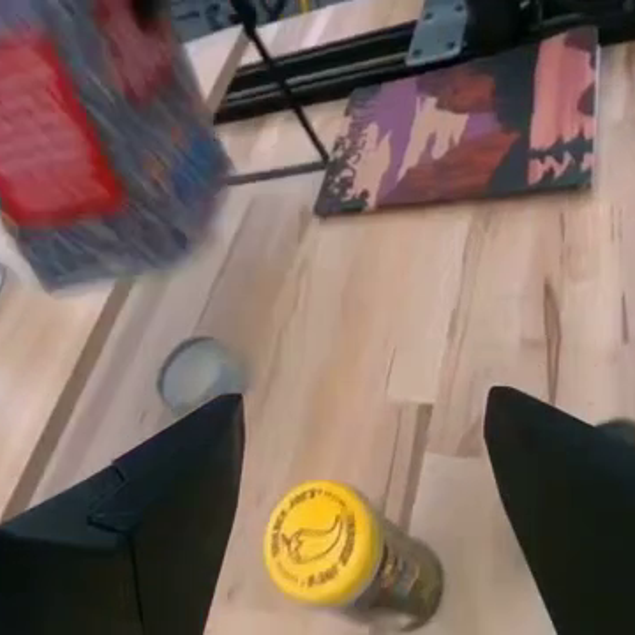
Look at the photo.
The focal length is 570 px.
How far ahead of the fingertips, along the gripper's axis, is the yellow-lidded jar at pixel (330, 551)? around 0.081 meters
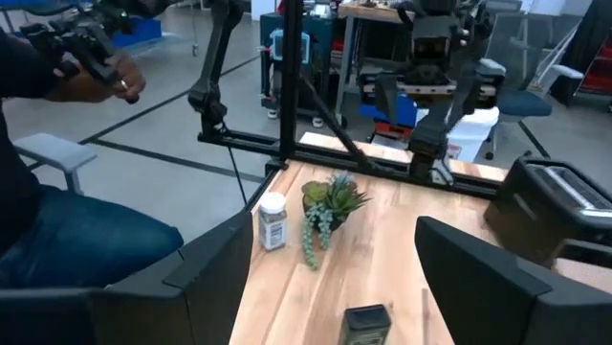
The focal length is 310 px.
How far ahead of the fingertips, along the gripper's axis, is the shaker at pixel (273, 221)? around 0.385 meters
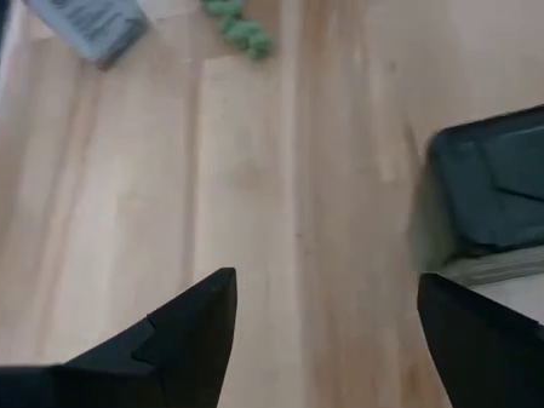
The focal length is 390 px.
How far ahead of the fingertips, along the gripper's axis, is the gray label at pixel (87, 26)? around 0.128 meters
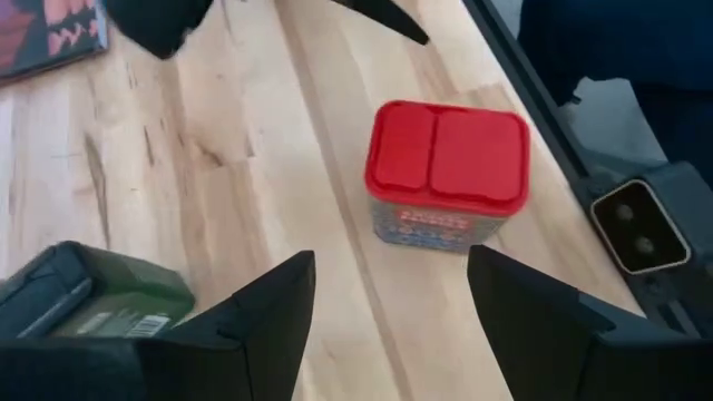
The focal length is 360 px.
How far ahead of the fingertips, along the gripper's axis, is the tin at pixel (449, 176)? around 0.041 meters
